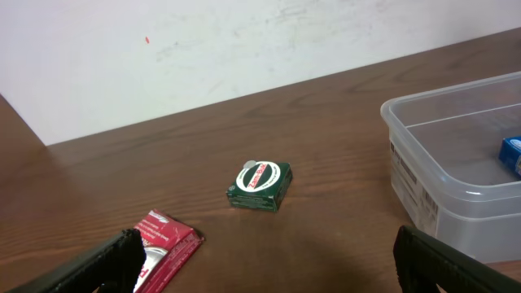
How much more must the gripper move forward for its fingers to be level with the blue carton at (505,155)?
A. 16.8 centimetres
B. 11.6 centimetres
Answer: A
How much more must the gripper move forward for its fingers to be level with the small green box at (257,190)?
A. 18.6 centimetres
B. 166.7 centimetres
C. 80.2 centimetres
D. 38.6 centimetres
Answer: A
How much more must the gripper move forward for its fingers to be level with the container at (451,122)?
A. 28.3 centimetres
B. 11.9 centimetres
C. 43.6 centimetres
D. 18.4 centimetres
Answer: D
How much more must the gripper move forward for its fingers to be level with the red packet at (172,241)?
A. 23.6 centimetres
B. 12.8 centimetres
Answer: B
